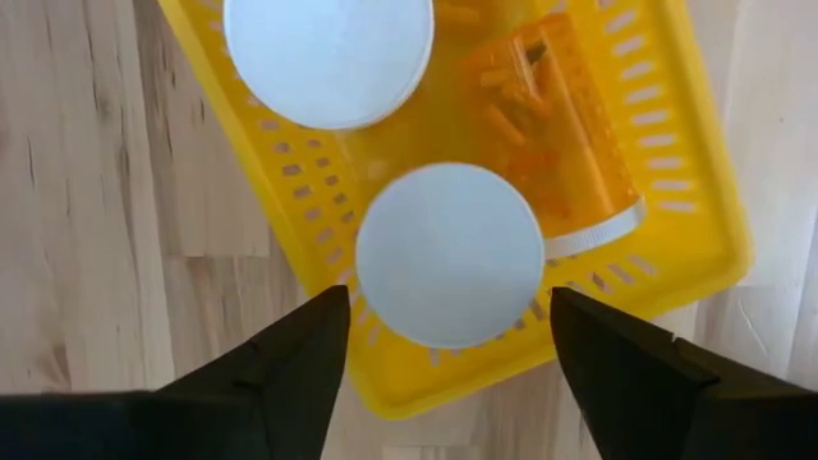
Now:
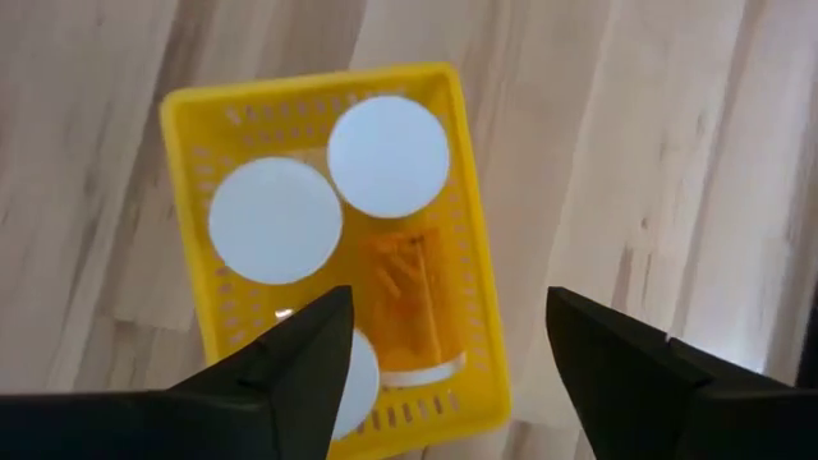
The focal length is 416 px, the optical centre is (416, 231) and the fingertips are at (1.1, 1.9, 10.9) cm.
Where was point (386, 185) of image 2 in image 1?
out of view
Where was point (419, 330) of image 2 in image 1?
[566, 181]
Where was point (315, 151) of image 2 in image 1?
out of view
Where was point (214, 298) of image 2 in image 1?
[282, 190]
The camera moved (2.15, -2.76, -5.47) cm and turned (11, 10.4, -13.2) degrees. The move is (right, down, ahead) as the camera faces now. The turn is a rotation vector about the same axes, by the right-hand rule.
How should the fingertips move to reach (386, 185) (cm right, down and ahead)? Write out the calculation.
Same point in image 1: out of view, so can't triangulate
Estimated depth ≈ 15.1 cm
Right of the camera = (x − centre x) × depth ÷ focal length = (386 − 416) × 15.1 ÷ 416 = -1.1 cm
Down from the camera = (y − centre y) × depth ÷ focal length = (185 − 231) × 15.1 ÷ 416 = -1.7 cm
Offset = (right, down, depth) − fingertips = (-1.1, -1.7, 15.1) − (1.1, 1.9, 10.9) = (-2.2, -3.6, 4.2) cm
If I closed now, would that point be between the fingertips? no
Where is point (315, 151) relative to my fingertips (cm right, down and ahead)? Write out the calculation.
Same point in image 1: out of view, so can't triangulate
Estimated depth ≈ 20.3 cm
Right of the camera = (x − centre x) × depth ÷ focal length = (315 − 416) × 20.3 ÷ 416 = -4.9 cm
Down from the camera = (y − centre y) × depth ÷ focal length = (151 − 231) × 20.3 ÷ 416 = -3.9 cm
Offset = (right, down, depth) − fingertips = (-4.9, -3.9, 20.3) − (1.1, 1.9, 10.9) = (-6.0, -5.8, 9.4) cm
If I closed now, would that point be between the fingertips? no
